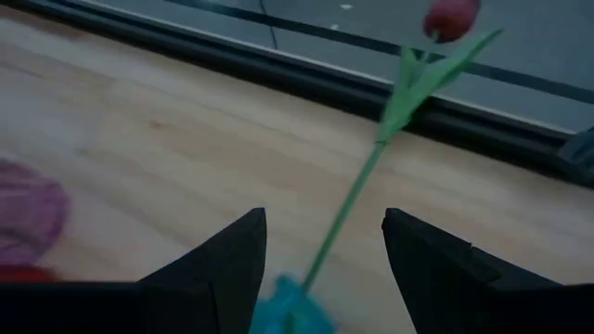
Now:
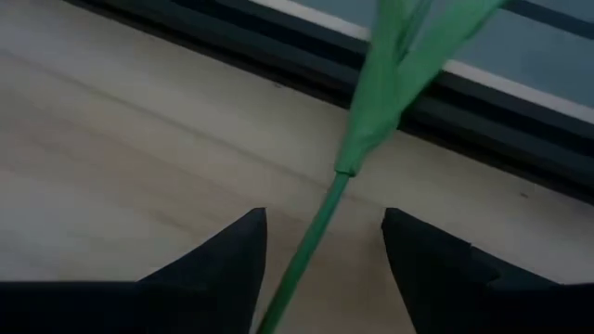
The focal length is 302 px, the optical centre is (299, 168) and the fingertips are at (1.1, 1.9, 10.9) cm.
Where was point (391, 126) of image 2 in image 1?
[406, 119]
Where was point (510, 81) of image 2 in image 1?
[482, 106]
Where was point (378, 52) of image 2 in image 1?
[396, 87]
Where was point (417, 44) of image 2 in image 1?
[418, 83]
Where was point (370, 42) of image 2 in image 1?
[394, 84]
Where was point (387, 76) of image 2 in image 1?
[403, 94]
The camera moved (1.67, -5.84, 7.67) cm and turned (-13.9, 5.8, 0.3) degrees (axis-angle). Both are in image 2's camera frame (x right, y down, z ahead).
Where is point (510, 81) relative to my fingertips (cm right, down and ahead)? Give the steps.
In image 1: (482, 106)
Lens distortion: small
Without the rotation = (482, 106) rotated by (13.9, -5.8, -0.3) degrees = (455, 29)
Shift in x = 455 − 510 = -55 px
Pixels from centre = 455 − 299 = 156 px
Depth = (focal length × move right − pixels from centre × move ahead) / shift = (302 × 1.67 − 156 × 7.67) / (-55) = (504.34 − 1196.52) / (-55) = -692.18 / (-55) = 12.6 cm
Right of the camera = (x − centre x) × depth / focal length = (510 − 299) × 12.6 / 302 = 8.8 cm
Down from the camera = (y − centre y) × depth / focal length = (81 − 168) × 12.6 / 302 = -3.6 cm
From the fingertips = (right, down, depth) − fingertips = (8.8, -3.6, 12.6) − (1.1, 1.9, 10.9) = (7.7, -5.5, 1.7) cm
Between the fingers? no
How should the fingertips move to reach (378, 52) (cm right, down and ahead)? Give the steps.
In image 1: (396, 87)
Lens distortion: small
Without the rotation = (396, 87) rotated by (13.9, -5.8, -0.3) degrees = (370, 4)
Shift in y = 4 − 52 = -48 px
Pixels from centre = 4 − 168 = -164 px
Depth = (focal length × move down − pixels from centre × move ahead) / shift = (302 × (-5.84) − (-164) × 7.67) / (-48) = (-1763.68 − (-1257.88)) / (-48) = -505.8 / (-48) = 10.5 cm
Right of the camera = (x − centre x) × depth / focal length = (378 − 299) × 10.5 / 302 = 2.7 cm
Down from the camera = (y − centre y) × depth / focal length = (52 − 168) × 10.5 / 302 = -4.0 cm
From the fingertips = (right, down, depth) − fingertips = (2.7, -4.0, 10.5) − (1.1, 1.9, 10.9) = (1.6, -5.9, -0.4) cm
Between the fingers? no
